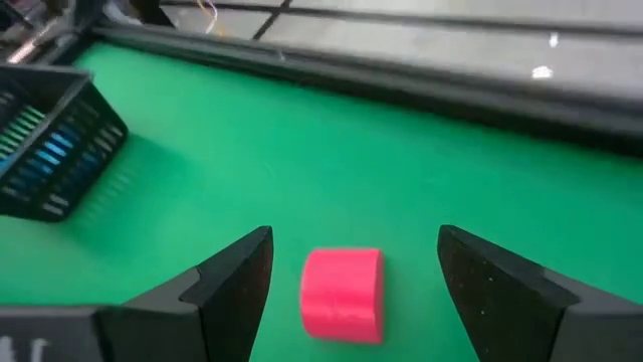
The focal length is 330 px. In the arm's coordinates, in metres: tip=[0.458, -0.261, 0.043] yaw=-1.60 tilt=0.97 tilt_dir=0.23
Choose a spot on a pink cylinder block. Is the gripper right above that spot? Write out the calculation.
Pink cylinder block: at (342, 293)
Going straight down, the gripper lands at: (372, 263)
Offset right in the picture: about -0.013 m
Offset up in the picture: about -0.010 m
Picture right, in the arm's axes = (cos(yaw), sin(yaw)) = (cos(-1.60), sin(-1.60)) = (-0.029, -1.000)
Picture up, in the arm's axes = (-sin(yaw), cos(yaw)) = (1.000, -0.029)
Move = offset right * picture right + offset up * picture up = -0.013 * (-0.029, -1.000) + (-0.010) * (1.000, -0.029) = (-0.010, 0.013) m
Target = tip + move = (0.458, -0.261) + (-0.010, 0.013) = (0.448, -0.248) m
Length of the move = sqrt((-0.010)^2 + 0.013^2) = 0.016 m
Lined up (within 0.02 m)? 0.016 < 0.02, so yes
